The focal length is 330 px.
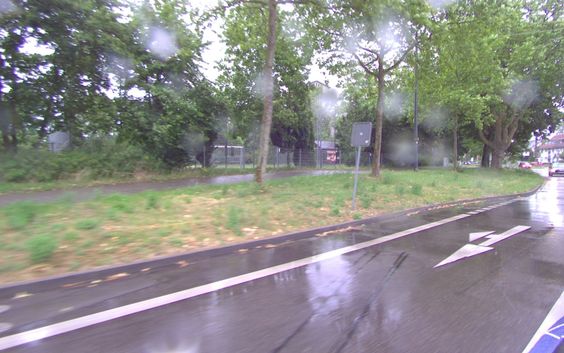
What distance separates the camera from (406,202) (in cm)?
1127

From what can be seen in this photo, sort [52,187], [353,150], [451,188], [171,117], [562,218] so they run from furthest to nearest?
[353,150]
[171,117]
[451,188]
[52,187]
[562,218]

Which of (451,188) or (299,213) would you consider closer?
(299,213)

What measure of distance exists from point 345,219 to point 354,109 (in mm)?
24072

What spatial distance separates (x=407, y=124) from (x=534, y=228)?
1174 inches

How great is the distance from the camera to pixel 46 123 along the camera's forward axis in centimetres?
1599

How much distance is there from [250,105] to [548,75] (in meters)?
22.0

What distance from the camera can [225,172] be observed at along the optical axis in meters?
18.3

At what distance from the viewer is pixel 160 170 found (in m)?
16.1

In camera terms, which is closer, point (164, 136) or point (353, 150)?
point (164, 136)

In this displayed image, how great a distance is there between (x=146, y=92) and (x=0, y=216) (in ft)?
45.3

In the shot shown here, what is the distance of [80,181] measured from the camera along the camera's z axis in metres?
12.8

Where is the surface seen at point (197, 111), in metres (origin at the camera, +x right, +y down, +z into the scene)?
(-4.18, -3.07, 16.56)

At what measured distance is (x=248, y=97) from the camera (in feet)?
69.4

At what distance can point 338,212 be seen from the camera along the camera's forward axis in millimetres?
8964

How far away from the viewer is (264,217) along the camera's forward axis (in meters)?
7.65

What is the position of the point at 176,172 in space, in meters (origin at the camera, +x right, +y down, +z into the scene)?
(-5.35, -0.18, 17.02)

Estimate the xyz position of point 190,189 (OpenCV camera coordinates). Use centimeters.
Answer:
(-279, 39, 1035)

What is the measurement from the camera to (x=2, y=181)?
12.0 m

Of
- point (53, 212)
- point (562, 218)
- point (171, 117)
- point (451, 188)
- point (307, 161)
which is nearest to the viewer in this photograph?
point (53, 212)

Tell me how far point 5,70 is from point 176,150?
24.2ft

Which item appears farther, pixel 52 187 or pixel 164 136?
pixel 164 136

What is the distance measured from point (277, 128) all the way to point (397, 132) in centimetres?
1786
